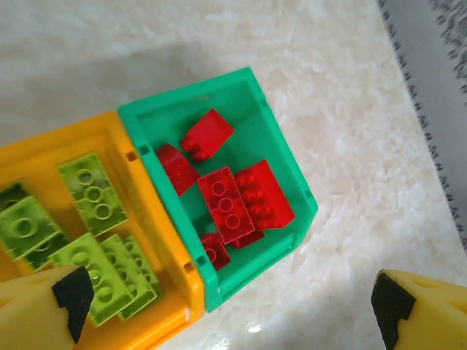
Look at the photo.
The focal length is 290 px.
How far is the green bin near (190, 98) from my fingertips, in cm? 16.5 cm.
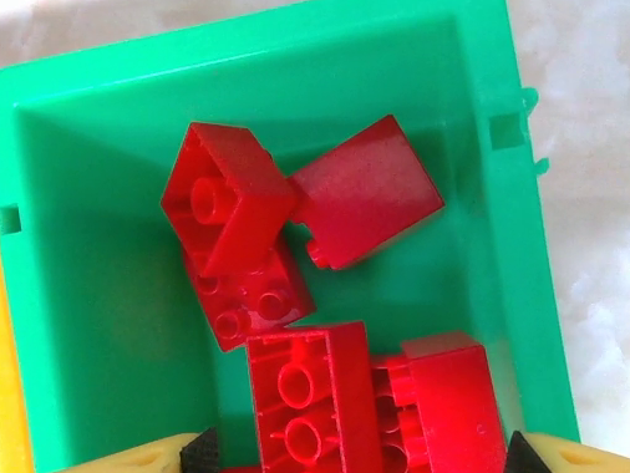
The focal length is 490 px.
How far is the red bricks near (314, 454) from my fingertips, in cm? 4.9 cm.
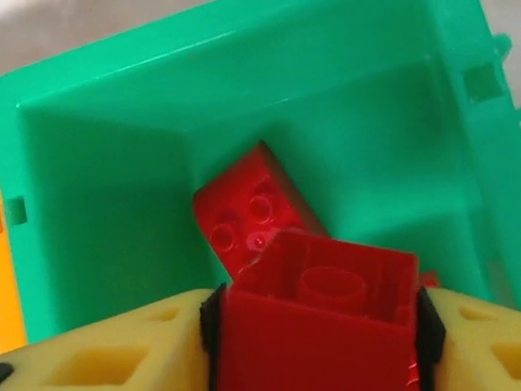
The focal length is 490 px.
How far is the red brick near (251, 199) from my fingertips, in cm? 7.5 cm.
